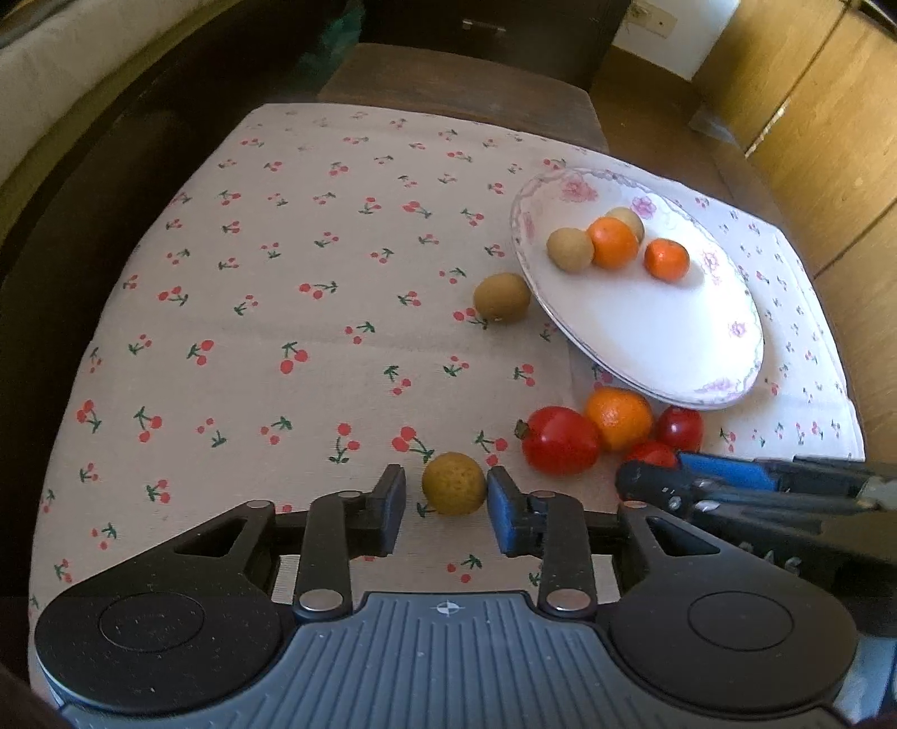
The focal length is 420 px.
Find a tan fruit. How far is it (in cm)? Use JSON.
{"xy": [453, 481], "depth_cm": 14.4}
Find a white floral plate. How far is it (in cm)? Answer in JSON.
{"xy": [687, 342], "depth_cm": 23.7}
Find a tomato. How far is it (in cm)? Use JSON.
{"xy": [562, 444], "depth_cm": 17.2}
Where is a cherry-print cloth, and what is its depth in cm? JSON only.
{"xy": [291, 337], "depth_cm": 19.0}
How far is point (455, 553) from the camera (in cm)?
16.4
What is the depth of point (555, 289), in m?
0.229
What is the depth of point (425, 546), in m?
0.163
